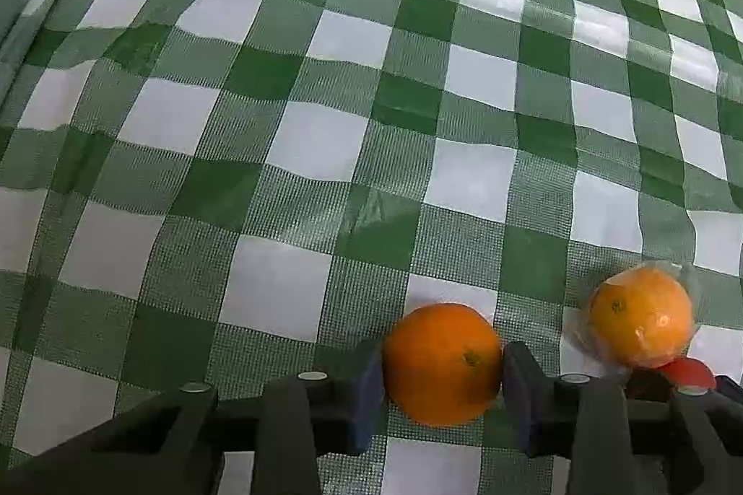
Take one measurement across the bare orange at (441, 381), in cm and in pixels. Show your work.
True size ≈ 3.5 cm
Endpoints: (441, 303), (441, 426)
Size in pixels = 426 − 303 = 123 px
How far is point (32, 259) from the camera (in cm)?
14.4
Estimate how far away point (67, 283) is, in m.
0.145
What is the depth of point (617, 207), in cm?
22.3
